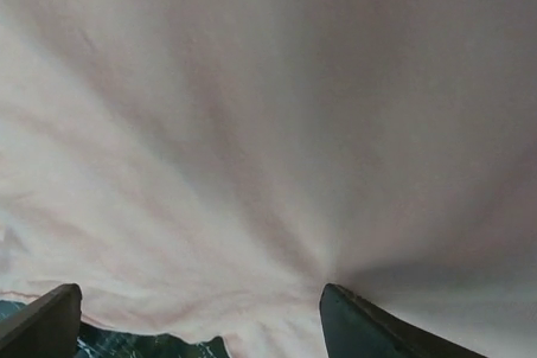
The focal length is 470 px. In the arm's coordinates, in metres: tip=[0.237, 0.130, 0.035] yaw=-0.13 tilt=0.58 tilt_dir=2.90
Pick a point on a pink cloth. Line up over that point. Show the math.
Pink cloth: at (202, 133)
Going straight down, the gripper lands at: (240, 242)
Error right in the picture ≈ -0.015 m
Error up in the picture ≈ 0.039 m
Picture right, in the arm's axes = (cos(yaw), sin(yaw)) = (cos(-0.13), sin(-0.13)) = (0.992, -0.130)
Picture up, in the arm's axes = (-sin(yaw), cos(yaw)) = (0.130, 0.992)
Move = error right × picture right + error up × picture up = -0.015 × (0.992, -0.130) + 0.039 × (0.130, 0.992) = (-0.010, 0.041) m
New position = tip + move = (0.237, 0.130) + (-0.010, 0.041) = (0.227, 0.171) m
Distance to move = √((-0.010)² + 0.041²) = 0.042 m
Lined up before moving (within 0.02 m)? 0.042 ≥ 0.02, so no
